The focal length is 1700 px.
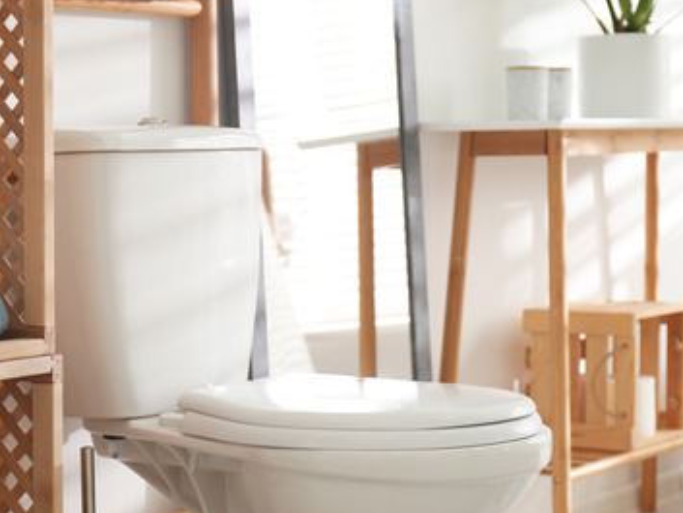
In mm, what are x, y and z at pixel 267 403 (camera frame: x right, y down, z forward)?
(-88, 177, 2047)

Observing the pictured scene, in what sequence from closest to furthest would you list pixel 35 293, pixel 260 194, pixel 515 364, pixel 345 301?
pixel 35 293
pixel 260 194
pixel 345 301
pixel 515 364

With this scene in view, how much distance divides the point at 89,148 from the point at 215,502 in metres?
0.49

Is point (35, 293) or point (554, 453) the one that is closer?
point (35, 293)

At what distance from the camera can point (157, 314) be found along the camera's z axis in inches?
85.5

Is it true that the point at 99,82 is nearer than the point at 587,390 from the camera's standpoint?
Yes

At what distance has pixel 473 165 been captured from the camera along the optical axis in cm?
301

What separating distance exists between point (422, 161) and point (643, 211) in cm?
79

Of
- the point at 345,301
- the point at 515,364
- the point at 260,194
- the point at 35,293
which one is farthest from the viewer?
the point at 515,364

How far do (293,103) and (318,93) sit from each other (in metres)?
0.07

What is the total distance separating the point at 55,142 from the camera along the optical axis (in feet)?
6.85

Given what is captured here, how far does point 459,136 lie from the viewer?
3076 mm

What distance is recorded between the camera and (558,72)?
3014 mm

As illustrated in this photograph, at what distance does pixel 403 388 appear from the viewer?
2.18 m

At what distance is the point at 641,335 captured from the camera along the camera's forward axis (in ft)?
10.9

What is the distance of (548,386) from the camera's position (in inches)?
123

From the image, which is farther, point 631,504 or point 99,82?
point 631,504

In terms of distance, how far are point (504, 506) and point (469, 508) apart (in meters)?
0.07

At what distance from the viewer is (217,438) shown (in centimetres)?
204

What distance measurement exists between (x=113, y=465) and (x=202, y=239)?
40cm

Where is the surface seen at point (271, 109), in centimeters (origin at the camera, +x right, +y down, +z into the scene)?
(-10, -22, 258)

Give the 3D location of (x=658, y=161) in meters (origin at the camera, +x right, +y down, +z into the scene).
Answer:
(0.68, -0.20, 3.62)

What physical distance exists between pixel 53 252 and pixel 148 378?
0.27 m
